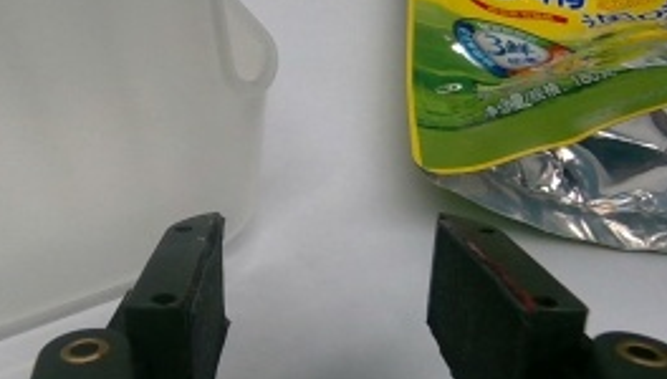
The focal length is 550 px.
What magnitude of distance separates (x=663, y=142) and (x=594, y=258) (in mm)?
34

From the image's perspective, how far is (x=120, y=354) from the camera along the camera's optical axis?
6.2 centimetres

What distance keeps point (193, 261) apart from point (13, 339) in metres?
0.073

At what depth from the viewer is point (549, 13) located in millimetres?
229

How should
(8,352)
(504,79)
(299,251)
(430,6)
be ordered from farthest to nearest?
1. (430,6)
2. (504,79)
3. (299,251)
4. (8,352)

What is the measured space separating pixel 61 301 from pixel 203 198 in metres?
0.043

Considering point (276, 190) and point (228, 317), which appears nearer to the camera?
point (228, 317)

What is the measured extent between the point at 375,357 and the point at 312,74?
0.375 feet

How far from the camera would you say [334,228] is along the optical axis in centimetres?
15.3

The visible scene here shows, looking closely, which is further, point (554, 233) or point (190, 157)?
point (554, 233)

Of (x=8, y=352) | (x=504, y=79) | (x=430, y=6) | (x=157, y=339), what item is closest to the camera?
(x=157, y=339)

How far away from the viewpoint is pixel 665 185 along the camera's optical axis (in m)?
0.157

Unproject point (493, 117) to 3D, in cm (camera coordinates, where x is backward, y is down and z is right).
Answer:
(-15.7, -1.9, 4.3)

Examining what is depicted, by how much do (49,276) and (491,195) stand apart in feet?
0.364

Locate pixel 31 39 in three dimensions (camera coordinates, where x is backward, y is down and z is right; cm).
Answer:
(-7.7, -2.2, -4.4)

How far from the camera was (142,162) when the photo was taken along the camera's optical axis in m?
0.103

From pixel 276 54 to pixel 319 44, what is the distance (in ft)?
0.066

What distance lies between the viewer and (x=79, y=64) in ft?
0.272

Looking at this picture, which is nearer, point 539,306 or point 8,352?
point 539,306

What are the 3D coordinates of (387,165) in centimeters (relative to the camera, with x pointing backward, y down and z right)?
(-17.3, -0.7, 1.6)

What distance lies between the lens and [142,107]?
0.094 metres

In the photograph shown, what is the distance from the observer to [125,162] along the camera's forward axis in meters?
0.101

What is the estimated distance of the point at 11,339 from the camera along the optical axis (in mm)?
120
